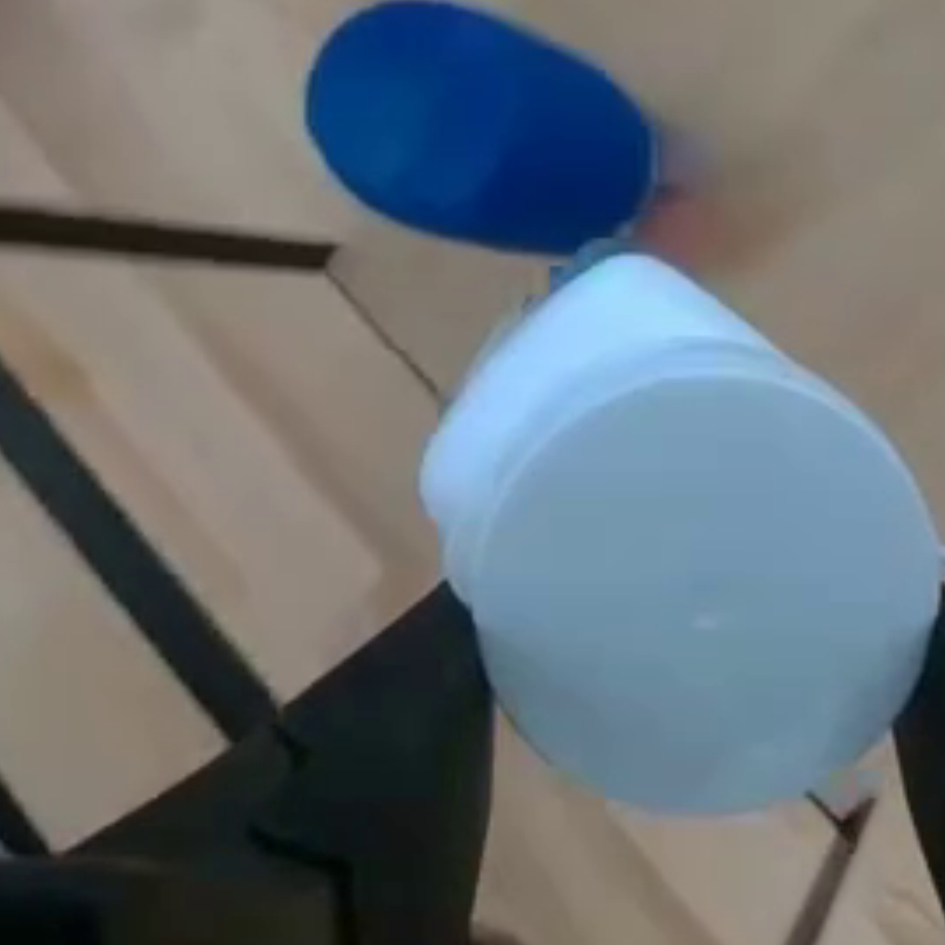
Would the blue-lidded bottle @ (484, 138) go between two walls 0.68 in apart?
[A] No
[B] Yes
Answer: A
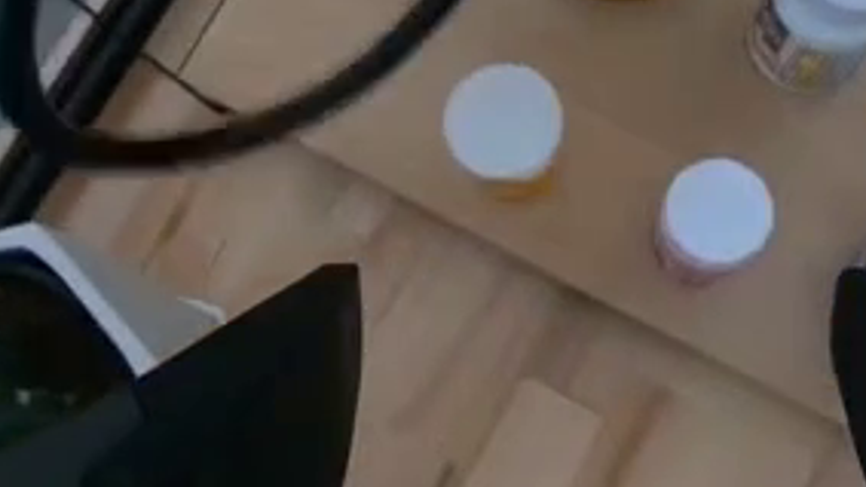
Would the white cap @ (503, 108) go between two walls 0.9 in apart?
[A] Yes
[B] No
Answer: B
